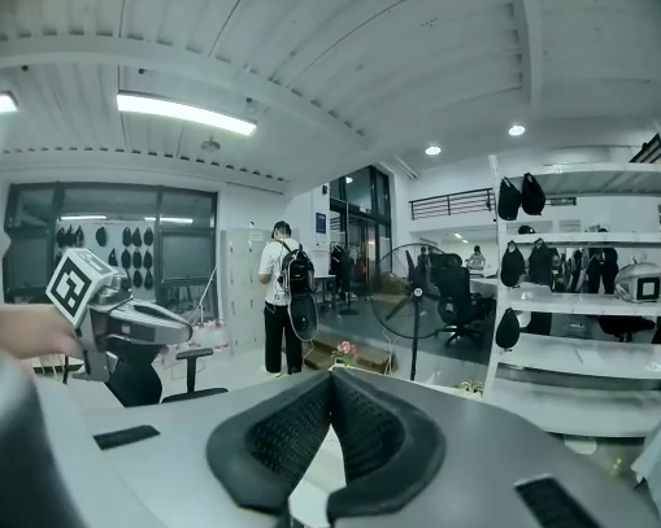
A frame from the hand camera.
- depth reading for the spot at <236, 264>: 2.56 metres
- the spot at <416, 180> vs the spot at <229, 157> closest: the spot at <229, 157>
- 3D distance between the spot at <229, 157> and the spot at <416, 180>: 5.79 metres
